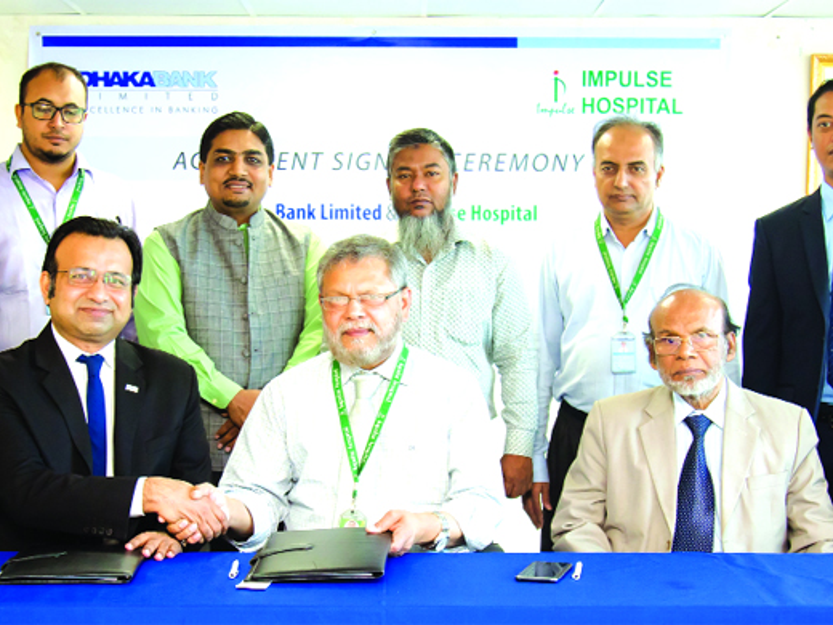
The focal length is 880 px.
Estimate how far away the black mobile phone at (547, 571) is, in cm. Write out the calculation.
Opposite edges: (515, 578), (573, 566)
Physical size across the view ≈ 11.3 cm
Size in the image = √((573 - 515)² + (578 - 566)²) = 59 px
Depth = focal length · physical size / size in the image = 880 · 11.3 / 59 = 168.5 cm
